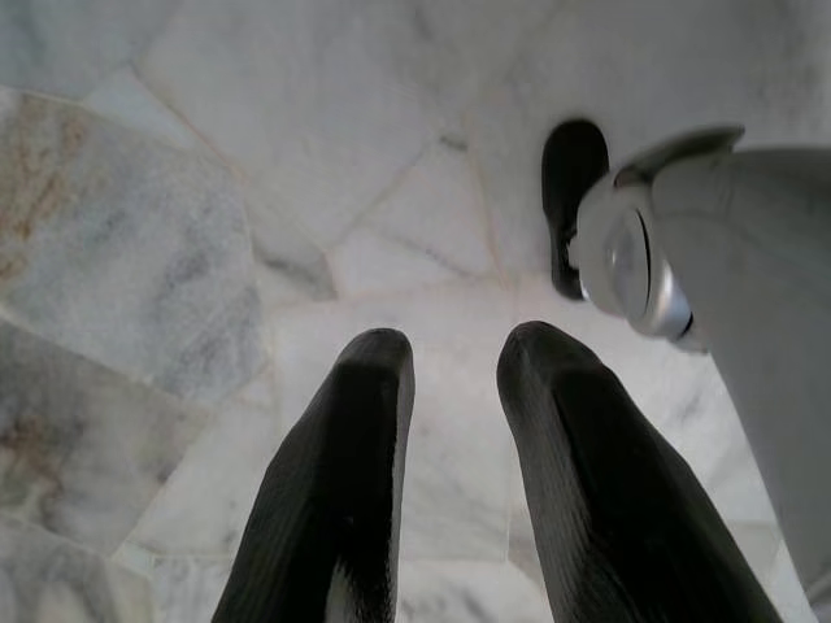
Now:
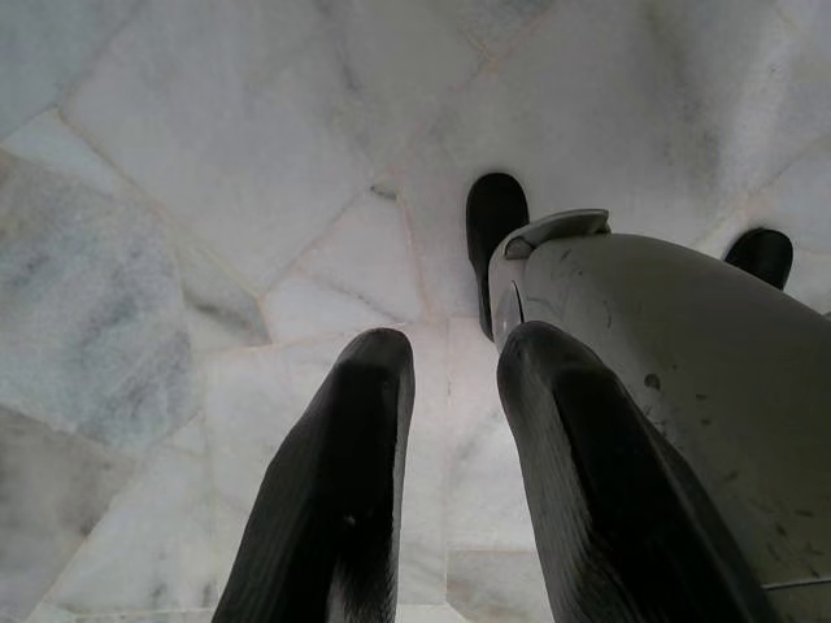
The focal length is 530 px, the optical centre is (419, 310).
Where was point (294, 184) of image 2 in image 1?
[362, 137]
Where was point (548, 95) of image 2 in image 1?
[631, 35]
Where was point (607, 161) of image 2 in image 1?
[693, 106]
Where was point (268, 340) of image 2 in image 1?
[334, 295]
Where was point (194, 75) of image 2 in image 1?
[263, 26]
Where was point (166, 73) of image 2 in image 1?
[236, 25]
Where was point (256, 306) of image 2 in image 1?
[324, 262]
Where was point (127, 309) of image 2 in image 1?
[200, 265]
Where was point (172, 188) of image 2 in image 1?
[242, 143]
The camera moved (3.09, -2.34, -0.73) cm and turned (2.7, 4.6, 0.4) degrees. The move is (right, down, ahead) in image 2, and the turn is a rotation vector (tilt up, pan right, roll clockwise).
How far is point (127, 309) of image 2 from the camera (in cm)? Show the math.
In image 1: (200, 265)
Lens distortion: small
Without the rotation = (200, 265) rotated by (-2.7, -4.6, -0.4) degrees = (149, 291)
Disparity in x = 149 - 127 = 22 px
Pixels from centre = 149 - 419 = -270 px
Depth = (focal length * move right - pixels from centre * move ahead) / disparity = (530 * 3.09 - (-270) * (-0.73)) / 22 = (1637.7 - 197.1) / 22 = 1440.6 / 22 = 65.5 cm
